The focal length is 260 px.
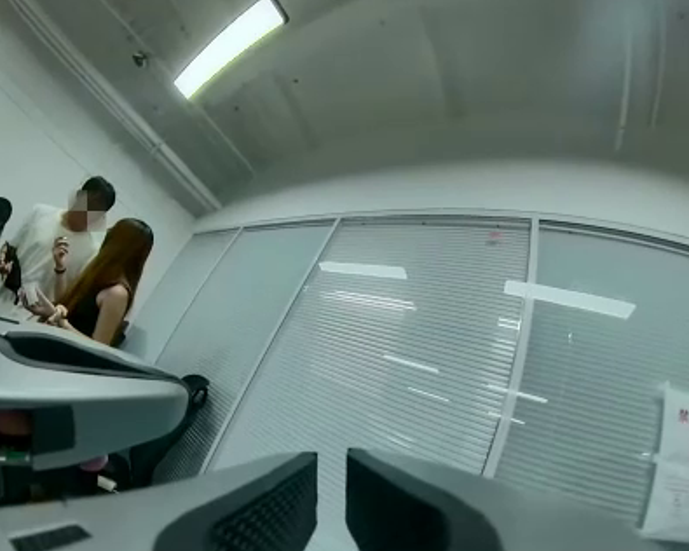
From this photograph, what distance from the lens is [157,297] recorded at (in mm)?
2281

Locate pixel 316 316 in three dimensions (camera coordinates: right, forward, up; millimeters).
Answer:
(-133, 1234, -194)

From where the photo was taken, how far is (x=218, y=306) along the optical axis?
1.658 m

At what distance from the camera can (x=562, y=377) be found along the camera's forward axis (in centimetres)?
64.9

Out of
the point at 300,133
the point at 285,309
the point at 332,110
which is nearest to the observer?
the point at 285,309

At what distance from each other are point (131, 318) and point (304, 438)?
2.535m

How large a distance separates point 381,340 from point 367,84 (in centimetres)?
207.3

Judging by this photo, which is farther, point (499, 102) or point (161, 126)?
point (161, 126)

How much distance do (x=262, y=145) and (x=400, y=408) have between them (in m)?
3.042

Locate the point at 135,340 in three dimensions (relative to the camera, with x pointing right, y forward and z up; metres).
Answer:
(-1.978, 2.000, -0.549)

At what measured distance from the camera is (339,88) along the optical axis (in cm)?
208.8

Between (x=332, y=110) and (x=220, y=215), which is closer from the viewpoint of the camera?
(x=332, y=110)

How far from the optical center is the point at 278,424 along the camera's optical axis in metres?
0.950

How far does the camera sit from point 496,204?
1174 mm

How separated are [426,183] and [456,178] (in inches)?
6.60

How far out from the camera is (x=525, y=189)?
3.795 feet

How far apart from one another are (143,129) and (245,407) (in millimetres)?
2646

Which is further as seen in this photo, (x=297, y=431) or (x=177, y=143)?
(x=177, y=143)

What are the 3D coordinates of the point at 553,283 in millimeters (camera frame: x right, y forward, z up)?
(777, 845, -2)

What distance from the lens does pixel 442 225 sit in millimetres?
1261

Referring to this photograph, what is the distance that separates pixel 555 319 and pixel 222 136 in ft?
9.067

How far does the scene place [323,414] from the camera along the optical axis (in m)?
0.906

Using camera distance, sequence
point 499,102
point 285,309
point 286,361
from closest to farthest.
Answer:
1. point 286,361
2. point 285,309
3. point 499,102
